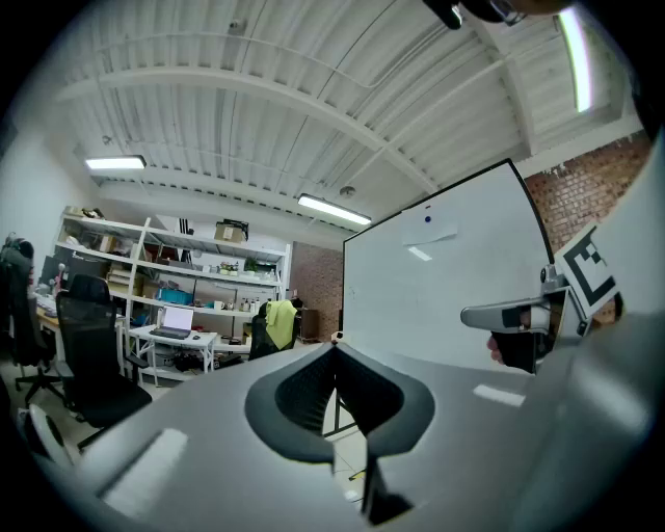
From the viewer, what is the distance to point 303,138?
4.667 feet

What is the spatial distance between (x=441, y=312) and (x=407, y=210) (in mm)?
551

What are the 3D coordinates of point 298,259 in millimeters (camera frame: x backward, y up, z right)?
(-6670, 296, -1446)

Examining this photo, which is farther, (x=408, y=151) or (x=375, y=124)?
(x=408, y=151)

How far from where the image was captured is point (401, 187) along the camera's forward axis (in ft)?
6.89

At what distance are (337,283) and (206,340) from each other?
3156 millimetres

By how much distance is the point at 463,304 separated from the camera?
0.50 m

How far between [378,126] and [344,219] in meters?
1.83

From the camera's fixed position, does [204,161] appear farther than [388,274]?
Yes

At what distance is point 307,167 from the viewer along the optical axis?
6.014 feet

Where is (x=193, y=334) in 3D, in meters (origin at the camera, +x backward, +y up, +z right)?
(-1.204, -0.688, -1.397)

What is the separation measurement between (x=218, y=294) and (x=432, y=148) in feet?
13.91

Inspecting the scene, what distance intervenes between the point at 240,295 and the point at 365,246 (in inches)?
121.06

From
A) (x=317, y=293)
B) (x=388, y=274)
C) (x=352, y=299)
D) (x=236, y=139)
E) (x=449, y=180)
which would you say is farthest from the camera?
(x=317, y=293)

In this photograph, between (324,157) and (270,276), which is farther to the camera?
(270,276)

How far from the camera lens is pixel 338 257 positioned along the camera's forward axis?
417.9cm

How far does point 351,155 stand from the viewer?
5.362 feet

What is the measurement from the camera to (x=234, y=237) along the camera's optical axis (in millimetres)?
1791

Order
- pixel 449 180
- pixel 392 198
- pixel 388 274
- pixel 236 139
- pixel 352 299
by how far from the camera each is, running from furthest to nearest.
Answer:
pixel 392 198, pixel 449 180, pixel 236 139, pixel 352 299, pixel 388 274

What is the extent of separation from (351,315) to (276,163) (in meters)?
1.99

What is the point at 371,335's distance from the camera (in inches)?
34.80

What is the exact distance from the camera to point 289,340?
1324 mm

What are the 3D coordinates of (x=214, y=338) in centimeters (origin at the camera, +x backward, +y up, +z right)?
(-132.9, -75.6, -122.9)
